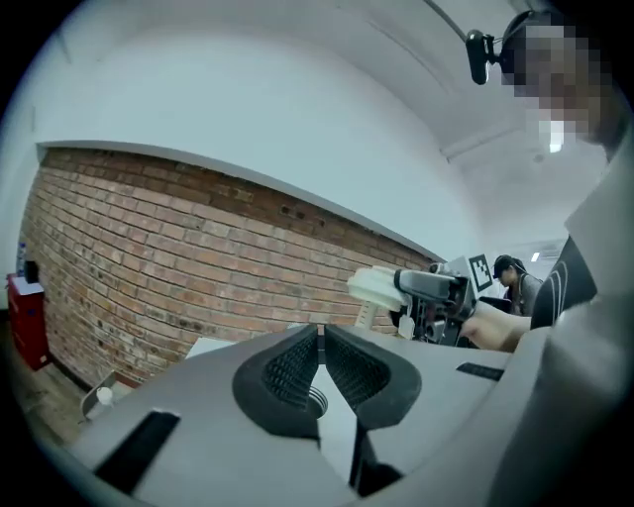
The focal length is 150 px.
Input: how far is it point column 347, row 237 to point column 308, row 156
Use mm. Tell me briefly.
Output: A string stretched from point column 347, row 237 to point column 308, row 156 would measure 438 mm.
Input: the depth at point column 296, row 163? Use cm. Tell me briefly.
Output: From the lens, point column 296, row 163 is about 54.5 cm away.
